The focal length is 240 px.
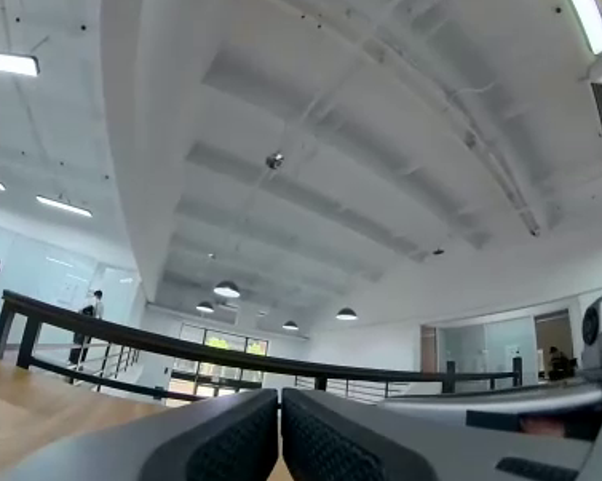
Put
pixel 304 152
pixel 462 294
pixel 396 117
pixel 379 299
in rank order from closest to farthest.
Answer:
pixel 396 117 < pixel 304 152 < pixel 462 294 < pixel 379 299

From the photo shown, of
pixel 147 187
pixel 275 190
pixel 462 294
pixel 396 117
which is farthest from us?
pixel 462 294

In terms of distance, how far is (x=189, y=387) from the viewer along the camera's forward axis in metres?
5.286

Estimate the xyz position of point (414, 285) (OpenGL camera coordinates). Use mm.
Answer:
(3004, -1122, -6028)

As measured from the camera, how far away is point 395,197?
13.809 feet

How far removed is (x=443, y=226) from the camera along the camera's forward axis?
4.730 meters

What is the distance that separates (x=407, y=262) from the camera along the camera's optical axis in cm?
630.6

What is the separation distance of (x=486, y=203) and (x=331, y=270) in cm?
395.1

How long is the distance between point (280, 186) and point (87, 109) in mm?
3321

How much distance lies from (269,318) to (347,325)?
2.304 meters

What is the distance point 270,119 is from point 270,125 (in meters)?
0.110

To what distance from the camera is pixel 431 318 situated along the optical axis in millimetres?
5452

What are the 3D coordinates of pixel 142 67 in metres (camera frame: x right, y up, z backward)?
(-0.824, 0.969, -1.034)

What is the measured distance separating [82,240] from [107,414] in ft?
19.362

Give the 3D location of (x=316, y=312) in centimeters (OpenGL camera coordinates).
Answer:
(49.8, -215.1, -702.6)

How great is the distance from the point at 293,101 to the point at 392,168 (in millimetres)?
1790

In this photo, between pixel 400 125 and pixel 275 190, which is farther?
pixel 275 190

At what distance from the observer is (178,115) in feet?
7.458

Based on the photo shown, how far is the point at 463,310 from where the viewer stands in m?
5.139

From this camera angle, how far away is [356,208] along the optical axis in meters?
4.571

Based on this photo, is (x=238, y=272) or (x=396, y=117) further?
(x=238, y=272)

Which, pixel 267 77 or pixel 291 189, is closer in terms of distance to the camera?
pixel 267 77

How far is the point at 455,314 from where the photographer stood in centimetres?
521.3
